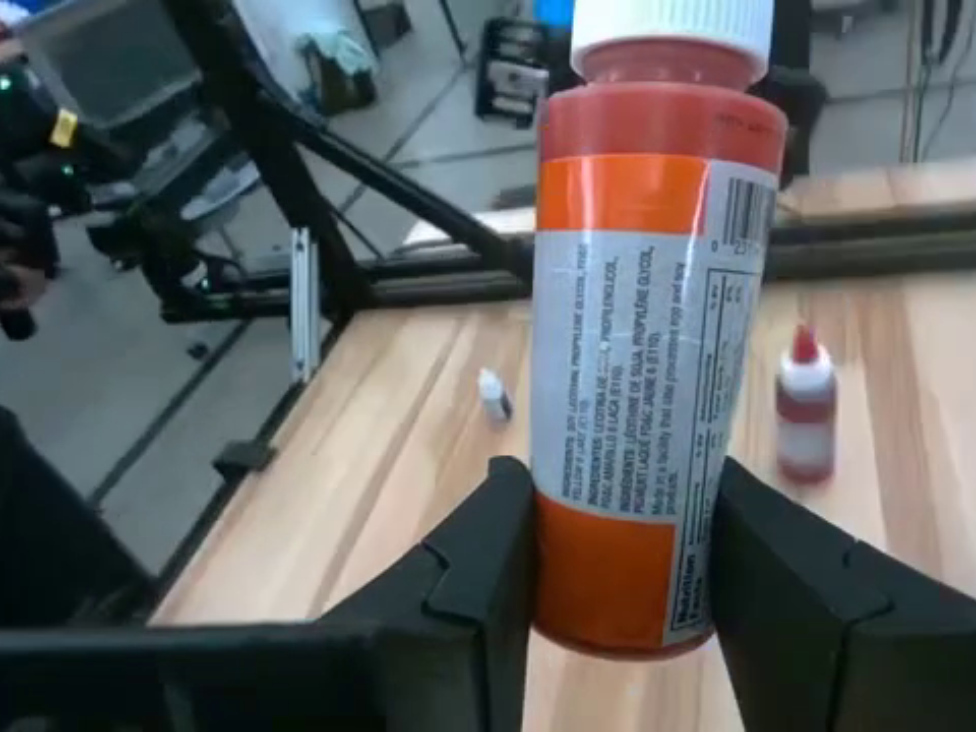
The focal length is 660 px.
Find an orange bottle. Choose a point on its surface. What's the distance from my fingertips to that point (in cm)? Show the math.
Where the fingertips would meet: pixel (614, 480), depth ≈ 10.9 cm
Orange bottle: pixel (641, 367), depth ≈ 8.4 cm
Forward = object depth − fingertip depth = 8.4 − 10.9 = -2.5 cm
Right of the fingertips ≈ 0.1 cm
Down from the fingertips ≈ -1.9 cm
Straight-line distance = √(forward² + right² + down²) = √((-2.5)² + 0.1² + (-1.9)²) = 3.1 cm
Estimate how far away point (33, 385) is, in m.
2.54
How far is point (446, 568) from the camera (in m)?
0.07
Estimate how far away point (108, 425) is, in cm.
221.4
